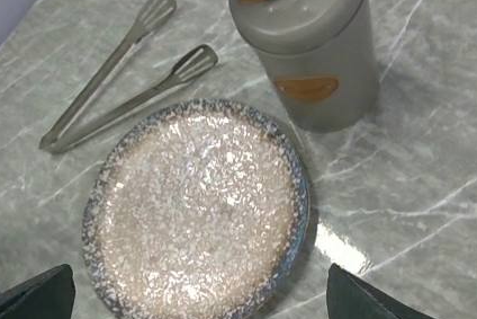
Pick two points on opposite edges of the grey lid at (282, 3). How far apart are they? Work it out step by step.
Physical span ≈ 10.0 cm
Edge pixels: (230, 3), (359, 3)
Span in pixels = 359 - 230 = 129 px
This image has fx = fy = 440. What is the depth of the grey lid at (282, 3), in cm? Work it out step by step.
Depth = focal length * physical span / span in pixels = 440 * 10.0 / 129 = 34.1 cm
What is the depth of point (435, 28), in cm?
45.4
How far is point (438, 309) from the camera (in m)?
0.384
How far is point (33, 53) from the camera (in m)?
0.706
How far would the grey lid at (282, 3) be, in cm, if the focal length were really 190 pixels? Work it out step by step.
Depth = focal length * physical span / span in pixels = 190 * 10.0 / 129 = 14.7 cm
